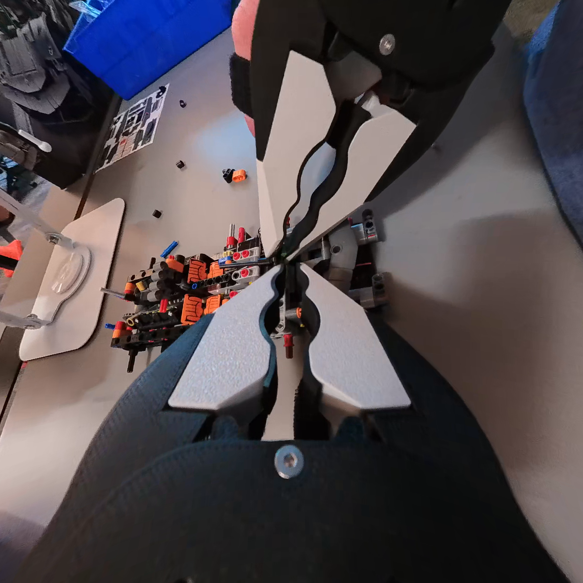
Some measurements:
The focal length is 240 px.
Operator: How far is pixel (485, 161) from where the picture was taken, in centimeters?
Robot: 16.8 centimeters
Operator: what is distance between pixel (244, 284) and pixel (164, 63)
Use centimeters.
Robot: 53.5 centimeters
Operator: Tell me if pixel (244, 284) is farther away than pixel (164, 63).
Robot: No
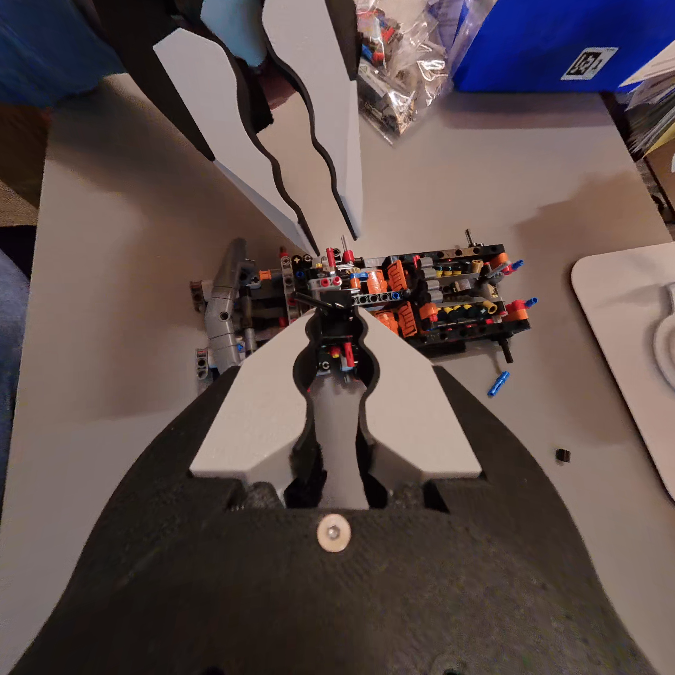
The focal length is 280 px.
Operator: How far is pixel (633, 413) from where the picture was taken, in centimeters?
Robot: 23.2 centimeters
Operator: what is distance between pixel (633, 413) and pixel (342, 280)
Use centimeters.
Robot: 26.2 centimeters
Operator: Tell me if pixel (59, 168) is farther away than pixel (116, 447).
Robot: Yes
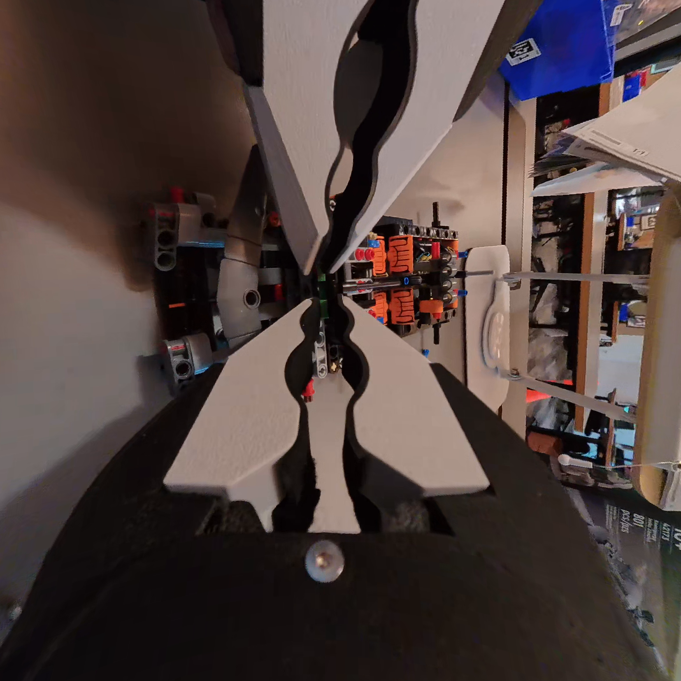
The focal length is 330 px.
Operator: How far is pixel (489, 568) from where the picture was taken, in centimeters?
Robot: 5.1 centimeters
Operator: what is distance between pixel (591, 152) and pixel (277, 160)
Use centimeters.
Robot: 29.8 centimeters
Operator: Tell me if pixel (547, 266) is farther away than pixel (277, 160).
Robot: Yes
